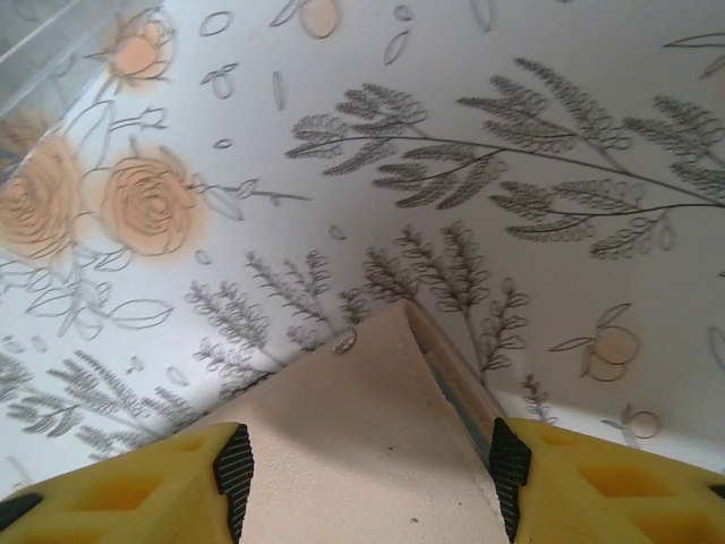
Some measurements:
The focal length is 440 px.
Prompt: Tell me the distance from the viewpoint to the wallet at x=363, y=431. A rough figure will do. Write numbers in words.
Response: twelve centimetres

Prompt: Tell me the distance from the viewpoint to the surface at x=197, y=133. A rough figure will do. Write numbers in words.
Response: eleven centimetres

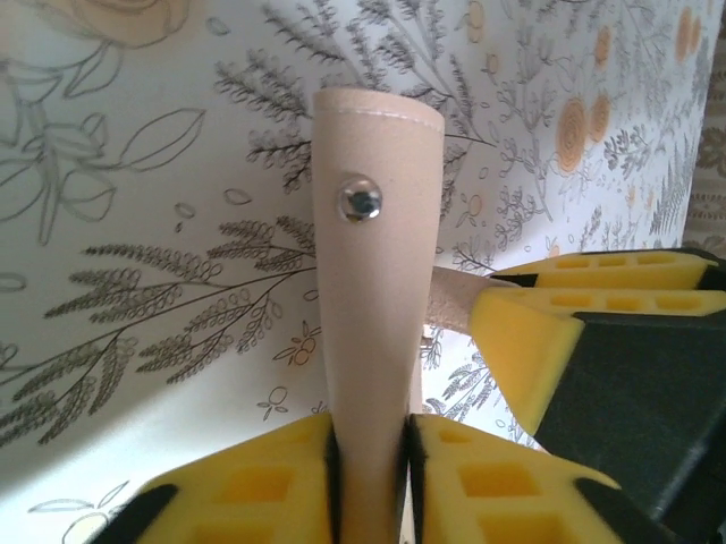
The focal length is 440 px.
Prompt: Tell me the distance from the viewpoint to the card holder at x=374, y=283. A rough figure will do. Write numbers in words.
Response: seven centimetres

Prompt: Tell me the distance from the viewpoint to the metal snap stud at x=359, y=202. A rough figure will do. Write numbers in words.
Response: seven centimetres

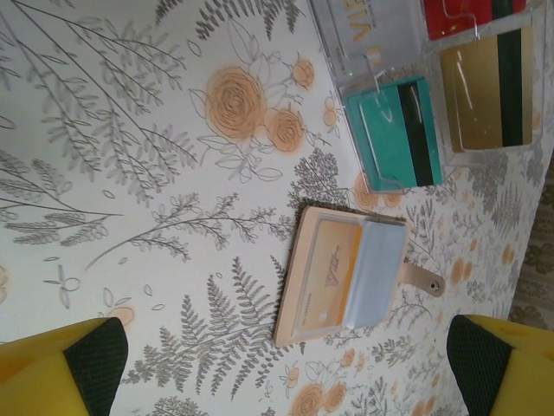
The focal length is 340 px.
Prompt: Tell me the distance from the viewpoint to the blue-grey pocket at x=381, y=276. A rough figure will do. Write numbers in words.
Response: thirty-one centimetres

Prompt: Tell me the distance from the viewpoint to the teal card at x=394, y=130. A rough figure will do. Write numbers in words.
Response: twenty-four centimetres

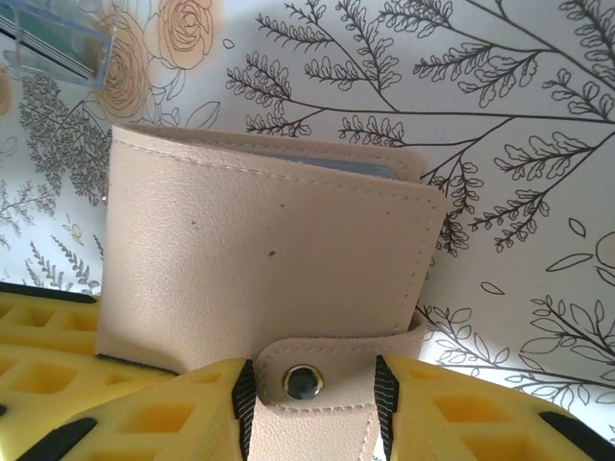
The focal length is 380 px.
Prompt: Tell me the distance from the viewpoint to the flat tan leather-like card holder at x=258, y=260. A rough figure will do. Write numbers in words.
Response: nine centimetres

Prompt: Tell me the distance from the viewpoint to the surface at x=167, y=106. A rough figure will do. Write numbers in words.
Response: fourteen centimetres

